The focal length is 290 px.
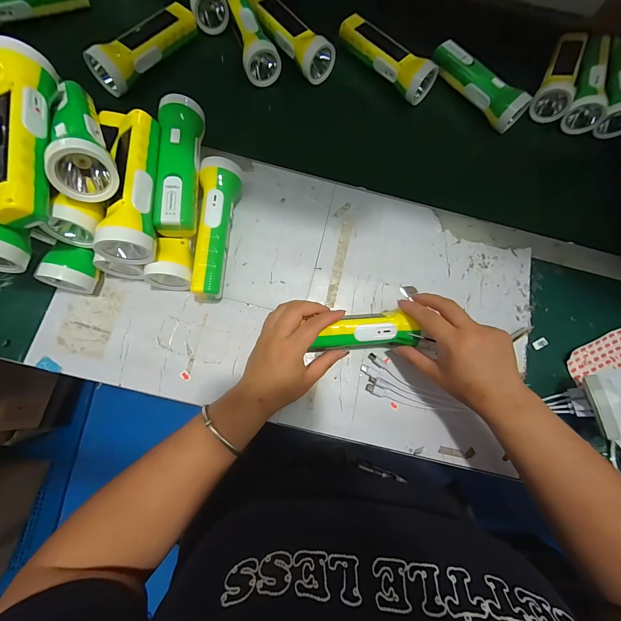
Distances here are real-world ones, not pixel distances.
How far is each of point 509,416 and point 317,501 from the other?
0.196 meters

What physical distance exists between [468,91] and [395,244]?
0.290m

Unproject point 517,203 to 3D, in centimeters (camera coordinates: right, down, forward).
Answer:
(42.2, -21.8, 58.4)

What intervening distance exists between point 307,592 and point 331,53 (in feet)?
1.969

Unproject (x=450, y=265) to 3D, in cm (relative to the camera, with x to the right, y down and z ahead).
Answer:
(19.5, -6.3, 39.8)

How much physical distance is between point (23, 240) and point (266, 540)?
0.364 metres

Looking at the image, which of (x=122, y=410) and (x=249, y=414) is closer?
(x=249, y=414)

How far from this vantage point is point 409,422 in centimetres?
34.7

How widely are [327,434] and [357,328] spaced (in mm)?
130

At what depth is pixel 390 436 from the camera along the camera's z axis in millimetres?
341

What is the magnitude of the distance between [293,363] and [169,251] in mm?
189

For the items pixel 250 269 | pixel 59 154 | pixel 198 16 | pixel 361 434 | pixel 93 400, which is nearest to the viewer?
pixel 59 154

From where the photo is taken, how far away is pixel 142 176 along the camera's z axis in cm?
29.6

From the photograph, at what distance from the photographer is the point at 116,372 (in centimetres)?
33.3

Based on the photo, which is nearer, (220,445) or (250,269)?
(220,445)

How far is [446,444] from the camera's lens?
0.341 metres

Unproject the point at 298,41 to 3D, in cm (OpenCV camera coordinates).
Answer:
(-1.7, -39.3, 41.7)

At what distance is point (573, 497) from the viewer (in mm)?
238

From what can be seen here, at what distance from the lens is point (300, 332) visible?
0.293 metres

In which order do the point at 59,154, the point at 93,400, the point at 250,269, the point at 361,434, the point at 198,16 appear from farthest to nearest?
the point at 93,400
the point at 198,16
the point at 250,269
the point at 361,434
the point at 59,154

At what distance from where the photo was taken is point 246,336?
1.165ft

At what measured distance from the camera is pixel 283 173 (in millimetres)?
406

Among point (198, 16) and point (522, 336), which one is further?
point (198, 16)
